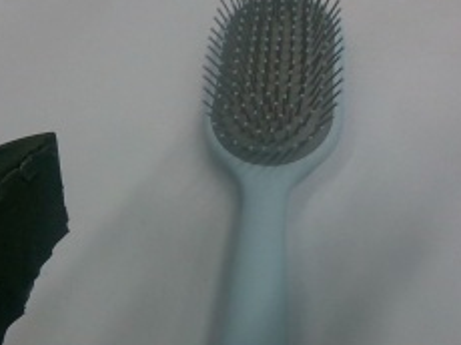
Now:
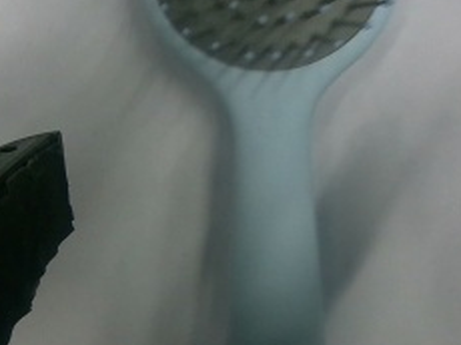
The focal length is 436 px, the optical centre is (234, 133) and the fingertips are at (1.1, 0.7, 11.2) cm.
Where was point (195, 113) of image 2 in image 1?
[223, 197]
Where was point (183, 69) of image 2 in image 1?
[220, 168]
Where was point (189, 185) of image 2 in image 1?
[210, 254]
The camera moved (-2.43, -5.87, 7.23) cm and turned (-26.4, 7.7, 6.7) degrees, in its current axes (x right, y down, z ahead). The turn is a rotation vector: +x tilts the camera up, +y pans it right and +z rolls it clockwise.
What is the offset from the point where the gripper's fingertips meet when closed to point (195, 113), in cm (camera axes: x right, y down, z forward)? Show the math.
Match in image 1: (223, 197)
Lens distortion: small
Corrected for the turn = (223, 197) rotated by (26.4, -7.7, -6.7) degrees = (157, -5)
Shift in y = -5 - 113 = -118 px
Pixels from centre = -5 - 133 = -138 px
Depth = (focal length · move down - pixels from centre · move ahead) / shift = (436 · (-5.87) - (-138) · 7.23) / (-118) = (-2559.32 - (-997.74)) / (-118) = -1561.58 / (-118) = 13.2 cm
Right of the camera = (x - centre x) · depth / focal length = (195 - 234) · 13.2 / 436 = -1.2 cm
Down from the camera = (y - centre y) · depth / focal length = (113 - 133) · 13.2 / 436 = -0.6 cm
From the fingertips = (right, down, depth) - fingertips = (-1.2, -0.6, 13.2) - (1.1, 0.7, 11.2) = (-2.3, -1.3, 2.0) cm
If I closed now, would that point be between the fingertips? no
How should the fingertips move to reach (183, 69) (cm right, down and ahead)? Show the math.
Match in image 1: (220, 168)
Lens distortion: small
Corrected for the turn = (220, 168) rotated by (26.4, -7.7, -6.7) degrees = (148, -37)
Shift in y = -37 - 69 = -106 px
Pixels from centre = -37 - 133 = -170 px
Depth = (focal length · move down - pixels from centre · move ahead) / shift = (436 · (-5.87) - (-170) · 7.23) / (-106) = (-2559.32 - (-1229.1)) / (-106) = -1330.22 / (-106) = 12.5 cm
Right of the camera = (x - centre x) · depth / focal length = (183 - 234) · 12.5 / 436 = -1.5 cm
Down from the camera = (y - centre y) · depth / focal length = (69 - 133) · 12.5 / 436 = -1.8 cm
From the fingertips = (right, down, depth) - fingertips = (-1.5, -1.8, 12.5) - (1.1, 0.7, 11.2) = (-2.6, -2.5, 1.3) cm
If I closed now, would that point be between the fingertips? no
